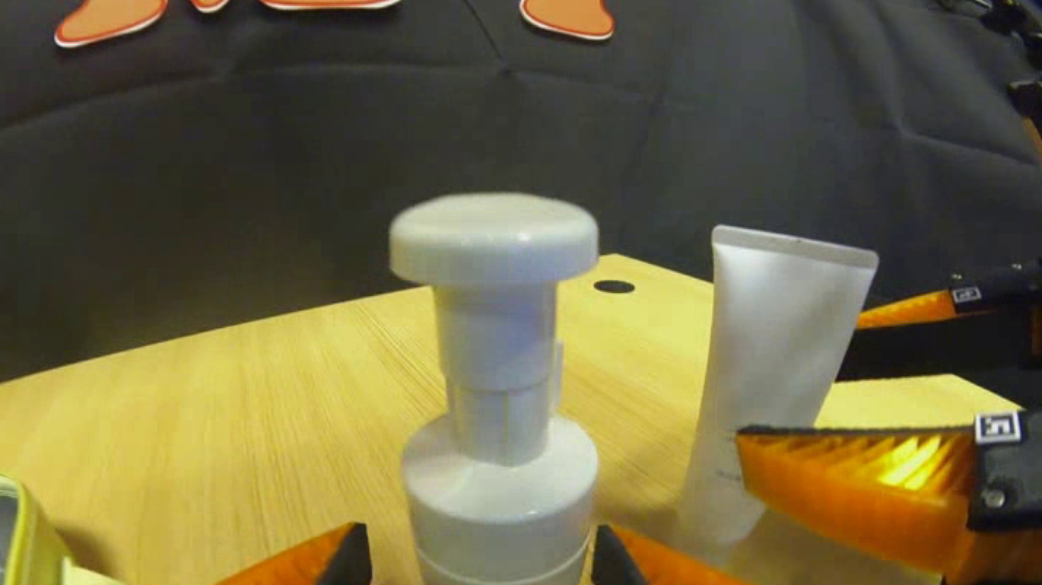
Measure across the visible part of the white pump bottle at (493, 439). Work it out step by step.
True size ≈ 4.4 cm
Edge pixels: (410, 439), (590, 439)
Size in the image = 590 - 410 = 180 px
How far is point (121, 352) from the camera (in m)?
0.446
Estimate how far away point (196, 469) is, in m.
0.272
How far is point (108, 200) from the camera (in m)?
0.349
